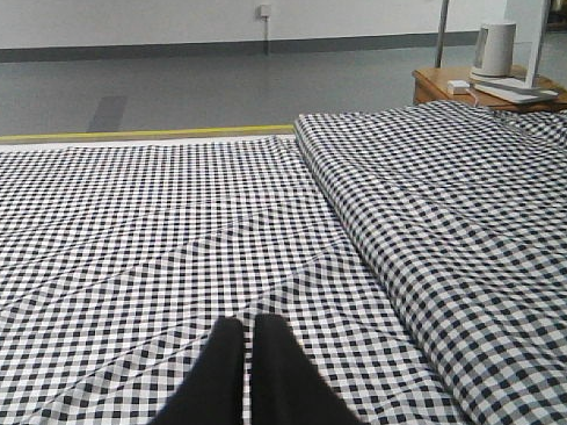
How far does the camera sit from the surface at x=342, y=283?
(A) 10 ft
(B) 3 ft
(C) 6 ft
B
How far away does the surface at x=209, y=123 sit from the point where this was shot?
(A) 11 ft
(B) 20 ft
A
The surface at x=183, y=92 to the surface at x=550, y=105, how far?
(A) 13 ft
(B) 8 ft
B
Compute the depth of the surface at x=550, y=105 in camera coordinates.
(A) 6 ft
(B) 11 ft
A
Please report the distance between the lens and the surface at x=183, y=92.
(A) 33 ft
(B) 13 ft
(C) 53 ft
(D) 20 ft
B
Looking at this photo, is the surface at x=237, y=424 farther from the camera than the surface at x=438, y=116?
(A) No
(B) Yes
A
